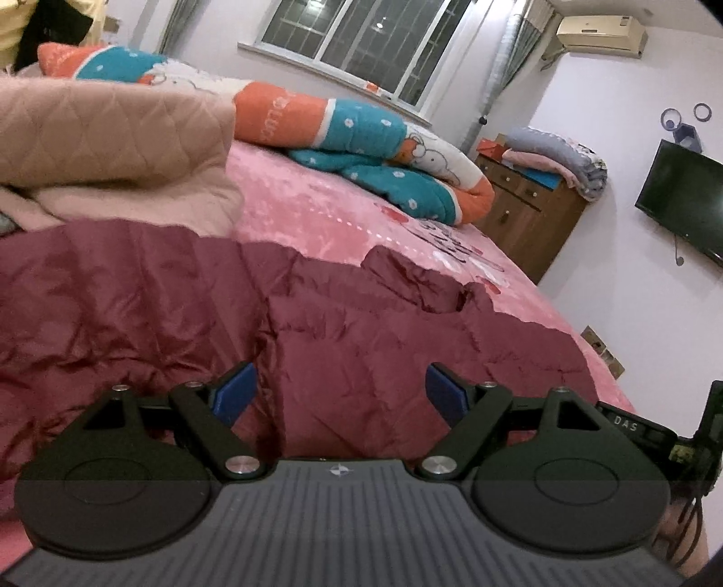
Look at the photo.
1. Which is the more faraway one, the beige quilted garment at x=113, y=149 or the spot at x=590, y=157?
the spot at x=590, y=157
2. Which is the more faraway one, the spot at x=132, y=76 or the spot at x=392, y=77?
the spot at x=392, y=77
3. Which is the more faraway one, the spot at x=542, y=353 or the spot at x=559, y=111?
the spot at x=559, y=111
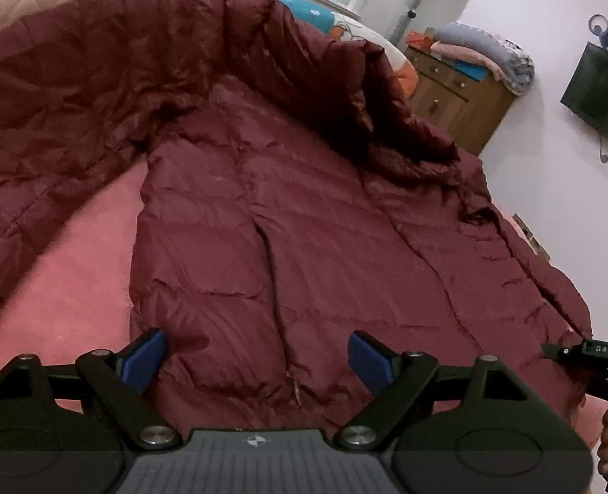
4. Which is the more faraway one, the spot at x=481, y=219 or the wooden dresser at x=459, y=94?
the wooden dresser at x=459, y=94
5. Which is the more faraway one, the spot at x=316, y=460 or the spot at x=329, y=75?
the spot at x=329, y=75
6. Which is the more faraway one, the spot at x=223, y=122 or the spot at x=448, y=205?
the spot at x=448, y=205
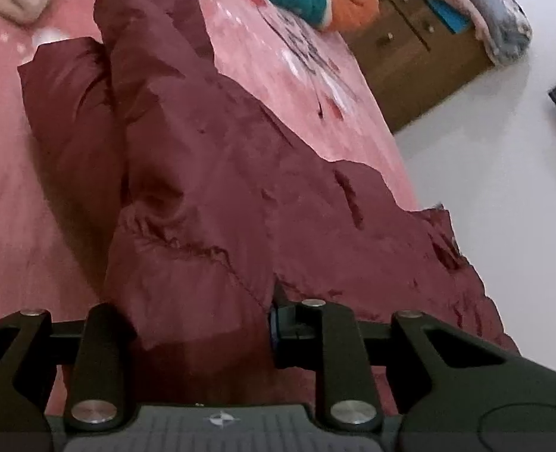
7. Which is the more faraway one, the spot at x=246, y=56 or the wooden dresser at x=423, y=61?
the wooden dresser at x=423, y=61
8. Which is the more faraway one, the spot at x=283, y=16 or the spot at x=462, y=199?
the spot at x=462, y=199
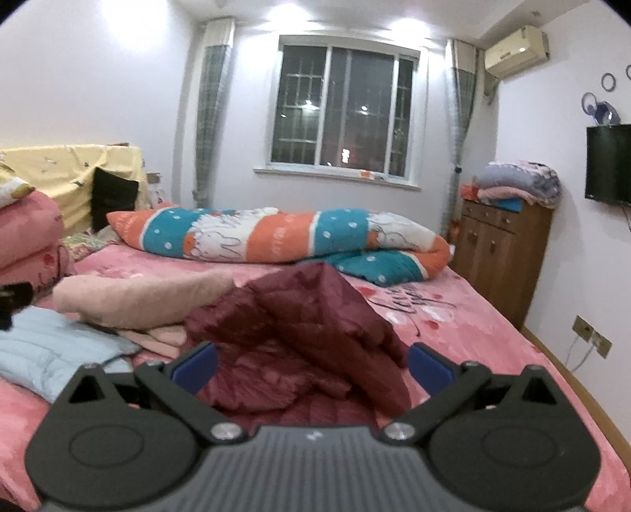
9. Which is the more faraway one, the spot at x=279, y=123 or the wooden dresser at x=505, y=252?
the spot at x=279, y=123
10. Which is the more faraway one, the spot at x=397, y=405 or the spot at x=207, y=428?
the spot at x=397, y=405
